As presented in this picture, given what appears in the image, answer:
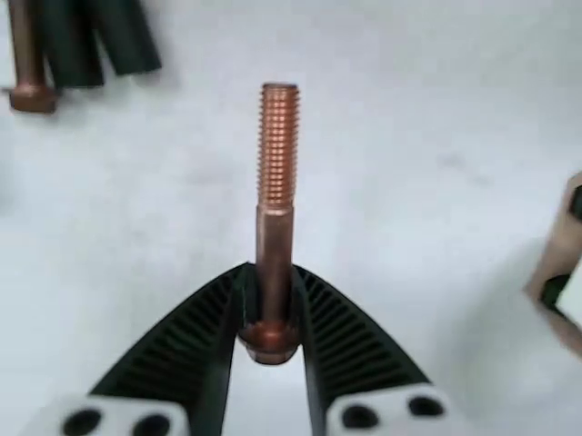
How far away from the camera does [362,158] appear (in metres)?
0.187

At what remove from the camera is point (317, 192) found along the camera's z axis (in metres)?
0.192

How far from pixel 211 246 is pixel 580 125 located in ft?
0.586

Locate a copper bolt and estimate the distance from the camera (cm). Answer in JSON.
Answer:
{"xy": [275, 182], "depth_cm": 11.4}

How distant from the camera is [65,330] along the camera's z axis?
0.712 feet

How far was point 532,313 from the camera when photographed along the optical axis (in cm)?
22.4

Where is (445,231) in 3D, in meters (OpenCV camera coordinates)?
(0.076, 0.007, 0.202)

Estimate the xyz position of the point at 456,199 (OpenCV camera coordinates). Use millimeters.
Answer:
(79, -8, 196)

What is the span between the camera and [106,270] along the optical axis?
0.669ft

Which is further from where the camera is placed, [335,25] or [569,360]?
[569,360]

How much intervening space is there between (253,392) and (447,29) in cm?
21.0

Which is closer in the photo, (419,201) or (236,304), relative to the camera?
(236,304)

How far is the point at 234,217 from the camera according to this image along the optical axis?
0.641 feet

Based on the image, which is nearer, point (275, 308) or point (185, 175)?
point (275, 308)

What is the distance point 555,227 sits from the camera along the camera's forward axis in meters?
0.204

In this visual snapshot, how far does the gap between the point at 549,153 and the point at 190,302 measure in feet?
0.569

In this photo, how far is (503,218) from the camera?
201mm

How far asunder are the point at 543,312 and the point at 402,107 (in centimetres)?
14.1
